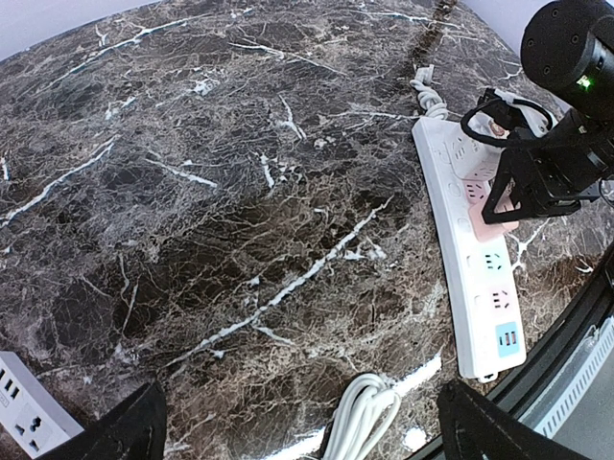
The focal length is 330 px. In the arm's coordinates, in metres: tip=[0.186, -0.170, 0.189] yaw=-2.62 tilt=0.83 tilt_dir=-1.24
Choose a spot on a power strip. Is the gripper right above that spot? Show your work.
Power strip: at (489, 333)
Going straight down, the gripper lands at: (262, 377)
Error right in the image ≈ 0.216 m
Error up in the image ≈ 0.025 m
Image right, in the arm's axes = (cos(yaw), sin(yaw)) = (cos(-2.62), sin(-2.62)) = (-0.867, -0.498)
Image up, in the arm's axes = (-sin(yaw), cos(yaw)) = (0.498, -0.867)
Move = error right × image right + error up × image up = 0.216 × (-0.867, -0.498) + 0.025 × (0.498, -0.867) = (-0.175, -0.129) m
New position = tip + move = (0.186, -0.170) + (-0.175, -0.129) = (0.011, -0.299) m
Length of the move = √((-0.175)² + (-0.129)²) = 0.217 m
Lined up (within 0.02 m)? 0.217 ≥ 0.02, so no
